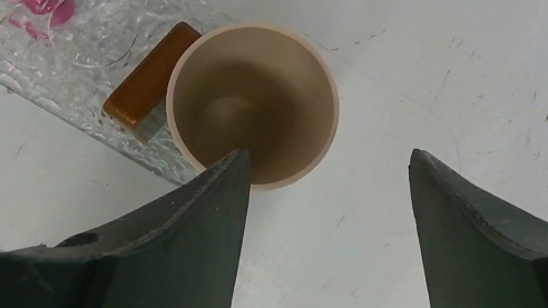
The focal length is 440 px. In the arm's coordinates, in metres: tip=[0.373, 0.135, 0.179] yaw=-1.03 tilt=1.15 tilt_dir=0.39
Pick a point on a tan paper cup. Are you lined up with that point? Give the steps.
Tan paper cup: at (252, 87)
Going straight down, the gripper lands at: (293, 173)
Gap right in the image: about -0.011 m
Gap up in the image: about 0.061 m
Image right, in the arm's axes = (cos(yaw), sin(yaw)) = (cos(-1.03), sin(-1.03)) = (0.515, -0.857)
Image up, in the arm's axes = (-sin(yaw), cos(yaw)) = (0.857, 0.515)
Move = gap right * image right + gap up * image up = -0.011 * (0.515, -0.857) + 0.061 * (0.857, 0.515) = (0.047, 0.041) m
Target = tip + move = (0.373, 0.135) + (0.047, 0.041) = (0.420, 0.176) m
Distance to move = sqrt(0.047^2 + 0.041^2) = 0.062 m
Lined up (within 0.02 m)? 0.062 >= 0.02, so no
